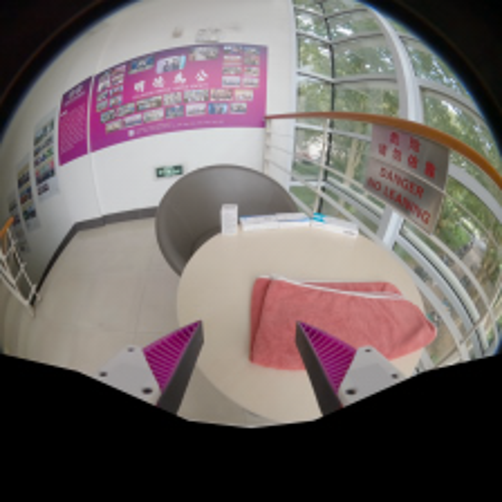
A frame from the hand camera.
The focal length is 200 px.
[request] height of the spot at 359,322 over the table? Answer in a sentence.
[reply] The spot at 359,322 is 18 millimetres above the table.
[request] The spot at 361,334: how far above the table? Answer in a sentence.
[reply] Measured up from the table, the spot at 361,334 is at 18 millimetres.
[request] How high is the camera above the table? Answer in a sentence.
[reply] The lens's height over the table is 283 millimetres.
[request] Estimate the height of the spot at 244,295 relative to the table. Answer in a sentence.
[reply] The spot at 244,295 is 0 millimetres above the table.
